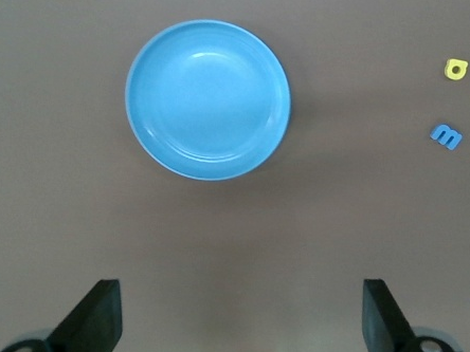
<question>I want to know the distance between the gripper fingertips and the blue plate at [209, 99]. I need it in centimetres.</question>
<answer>approx. 37 cm</answer>
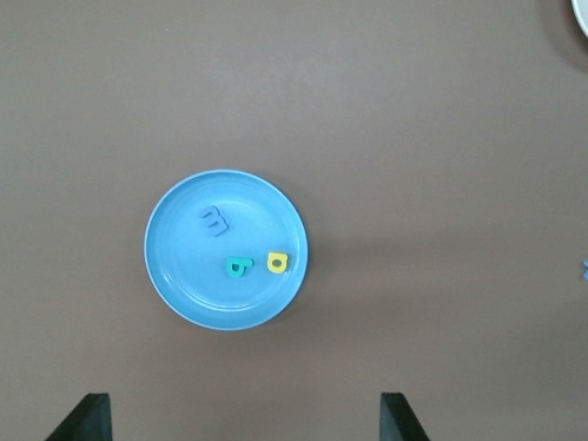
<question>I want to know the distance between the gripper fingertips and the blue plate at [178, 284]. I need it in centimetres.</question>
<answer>approx. 42 cm</answer>
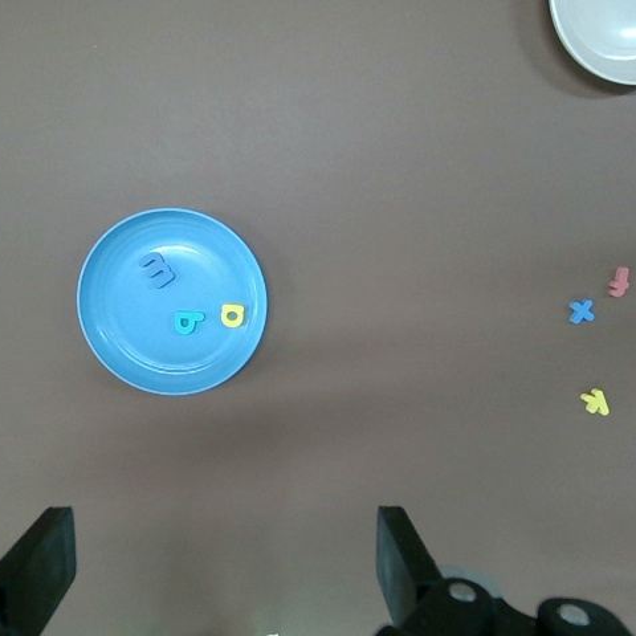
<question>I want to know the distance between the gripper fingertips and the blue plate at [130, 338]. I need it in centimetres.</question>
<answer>approx. 42 cm</answer>
